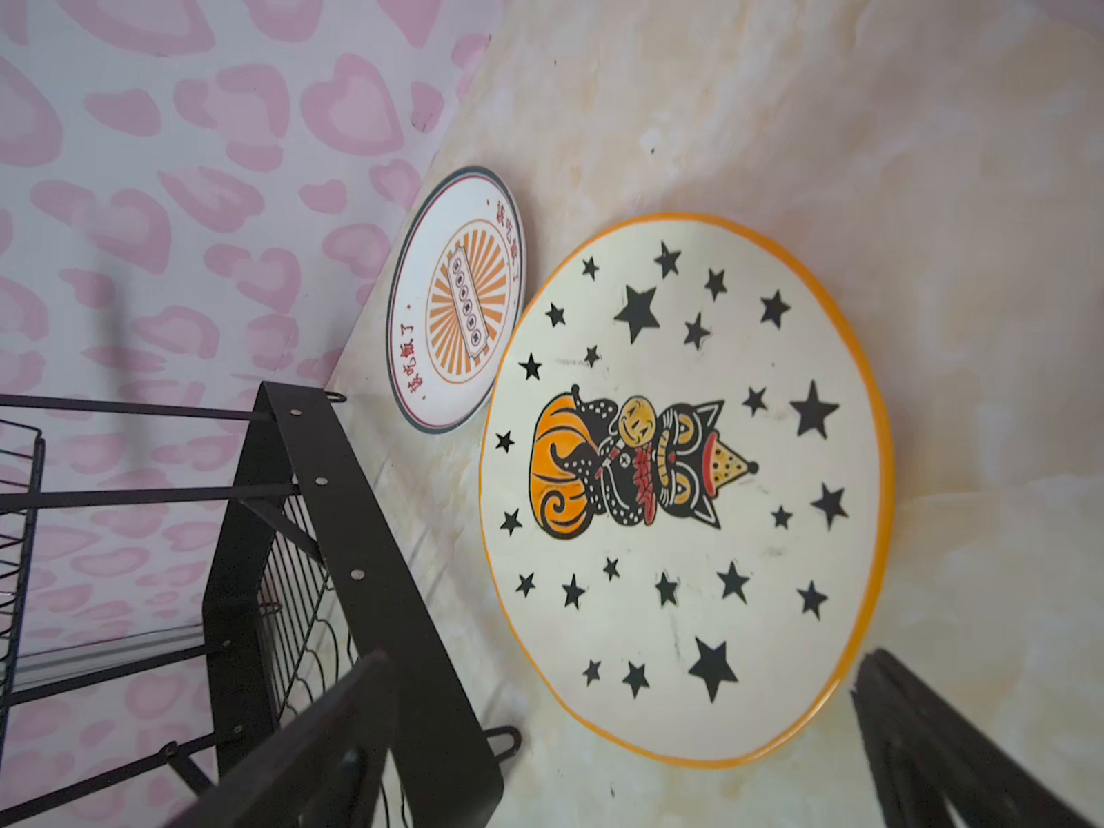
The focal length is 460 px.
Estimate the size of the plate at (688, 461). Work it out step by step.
True size ≈ 21.2 cm
Edges: (648, 755), (724, 221)
Apparent size = √((724 − 648)² + (755 − 221)²) = 539 px
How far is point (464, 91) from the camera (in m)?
0.406
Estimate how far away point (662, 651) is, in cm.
20.7
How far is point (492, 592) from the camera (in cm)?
29.9
